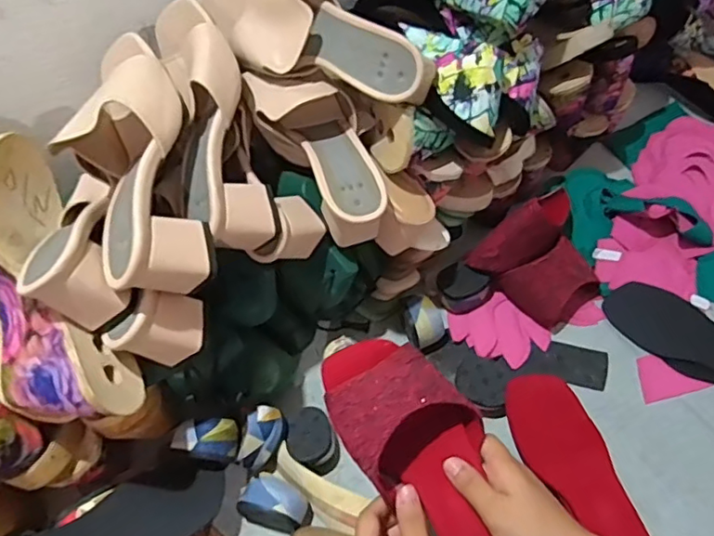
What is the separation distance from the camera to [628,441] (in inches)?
22.05

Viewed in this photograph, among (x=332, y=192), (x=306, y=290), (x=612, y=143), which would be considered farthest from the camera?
(x=612, y=143)

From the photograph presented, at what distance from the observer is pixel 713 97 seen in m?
0.802

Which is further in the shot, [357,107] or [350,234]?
[357,107]

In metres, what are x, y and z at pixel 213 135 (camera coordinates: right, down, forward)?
(-0.114, -0.108, 0.506)

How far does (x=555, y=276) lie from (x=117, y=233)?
0.434 metres

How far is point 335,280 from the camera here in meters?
0.601

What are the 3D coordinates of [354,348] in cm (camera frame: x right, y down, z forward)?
(0.0, 6.5, 46.1)

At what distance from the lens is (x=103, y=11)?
0.567 meters

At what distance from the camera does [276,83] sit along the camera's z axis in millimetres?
575

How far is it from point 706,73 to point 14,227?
87.4cm

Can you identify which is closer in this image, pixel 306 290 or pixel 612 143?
pixel 306 290

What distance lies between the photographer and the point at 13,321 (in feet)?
1.621

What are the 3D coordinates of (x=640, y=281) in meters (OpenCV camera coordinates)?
(0.346, 0.017, 0.663)

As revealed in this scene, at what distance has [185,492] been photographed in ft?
1.861

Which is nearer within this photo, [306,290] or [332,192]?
[332,192]

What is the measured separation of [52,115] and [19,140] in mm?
93

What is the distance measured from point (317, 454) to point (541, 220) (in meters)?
0.340

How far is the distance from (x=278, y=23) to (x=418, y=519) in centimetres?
43.5

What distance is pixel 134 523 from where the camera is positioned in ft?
1.833

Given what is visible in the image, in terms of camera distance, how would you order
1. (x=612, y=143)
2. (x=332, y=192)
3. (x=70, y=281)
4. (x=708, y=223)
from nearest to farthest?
1. (x=70, y=281)
2. (x=332, y=192)
3. (x=708, y=223)
4. (x=612, y=143)

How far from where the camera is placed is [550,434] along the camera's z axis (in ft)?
1.787

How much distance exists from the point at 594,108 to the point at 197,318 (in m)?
0.547
